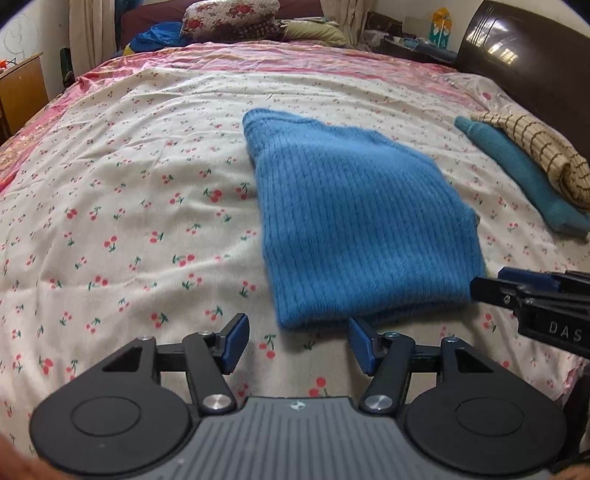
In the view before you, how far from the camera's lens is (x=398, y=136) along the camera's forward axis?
380 millimetres

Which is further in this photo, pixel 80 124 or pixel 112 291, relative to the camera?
pixel 80 124

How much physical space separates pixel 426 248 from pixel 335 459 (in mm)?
172

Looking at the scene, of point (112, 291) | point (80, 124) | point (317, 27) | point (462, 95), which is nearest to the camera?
point (112, 291)

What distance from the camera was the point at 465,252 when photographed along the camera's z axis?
0.183 meters

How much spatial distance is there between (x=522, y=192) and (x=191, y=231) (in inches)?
19.38

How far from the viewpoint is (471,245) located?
185 mm

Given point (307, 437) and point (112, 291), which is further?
point (112, 291)

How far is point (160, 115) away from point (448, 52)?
1720 millimetres

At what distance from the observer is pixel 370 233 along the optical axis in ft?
0.618

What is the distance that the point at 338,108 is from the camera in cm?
43.3

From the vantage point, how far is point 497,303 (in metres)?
0.142

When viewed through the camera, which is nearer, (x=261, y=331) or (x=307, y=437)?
(x=307, y=437)

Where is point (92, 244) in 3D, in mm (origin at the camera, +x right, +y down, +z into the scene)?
(-187, -10, 199)

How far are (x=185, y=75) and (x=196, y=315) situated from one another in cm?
58.7

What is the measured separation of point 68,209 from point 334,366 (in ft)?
0.927

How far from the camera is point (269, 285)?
201mm

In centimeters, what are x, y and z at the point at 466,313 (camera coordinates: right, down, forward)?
(14.3, 4.8, 19.7)

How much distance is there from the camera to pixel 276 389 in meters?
0.159

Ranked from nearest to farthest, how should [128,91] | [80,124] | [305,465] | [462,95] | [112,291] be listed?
[305,465] → [112,291] → [80,124] → [128,91] → [462,95]

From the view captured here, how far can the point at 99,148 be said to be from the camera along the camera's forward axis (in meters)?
0.283

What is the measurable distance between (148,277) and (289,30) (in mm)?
1746

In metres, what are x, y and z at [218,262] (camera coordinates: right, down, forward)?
(-0.059, 0.004, 0.200)
